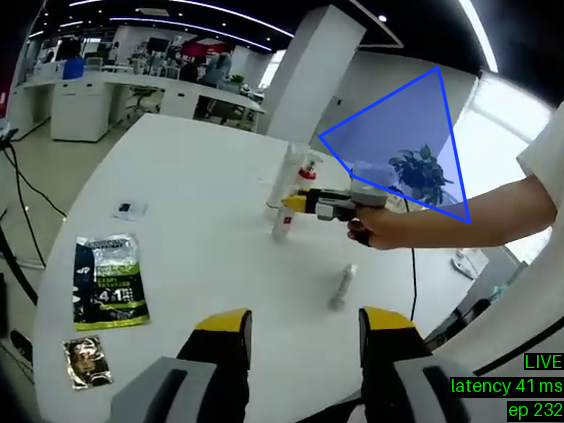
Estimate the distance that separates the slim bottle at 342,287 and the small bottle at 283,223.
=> approximately 0.169 m
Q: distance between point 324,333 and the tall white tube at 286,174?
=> approximately 0.309 m
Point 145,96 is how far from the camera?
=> approximately 3.208 m
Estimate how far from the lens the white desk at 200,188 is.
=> approximately 0.488 m
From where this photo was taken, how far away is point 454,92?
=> approximately 1.757 m
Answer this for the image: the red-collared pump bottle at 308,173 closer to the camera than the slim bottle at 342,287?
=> no
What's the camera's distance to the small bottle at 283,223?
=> approximately 0.427 m
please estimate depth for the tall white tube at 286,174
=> approximately 0.441 m
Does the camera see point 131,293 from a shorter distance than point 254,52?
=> yes
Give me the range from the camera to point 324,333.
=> approximately 0.285 m
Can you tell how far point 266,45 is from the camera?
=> approximately 4.756 m
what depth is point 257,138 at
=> approximately 1.073 m
